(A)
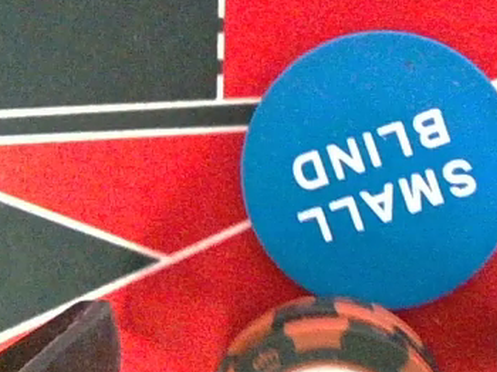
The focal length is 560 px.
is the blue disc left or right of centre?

right

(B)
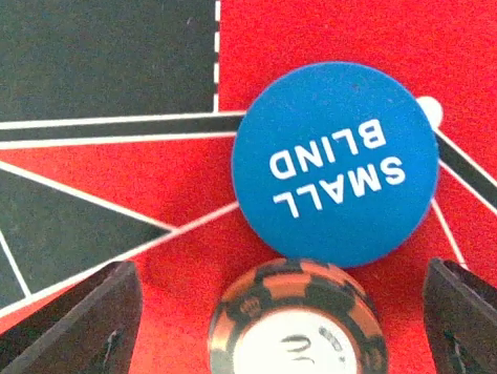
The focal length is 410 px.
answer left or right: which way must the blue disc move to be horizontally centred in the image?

left

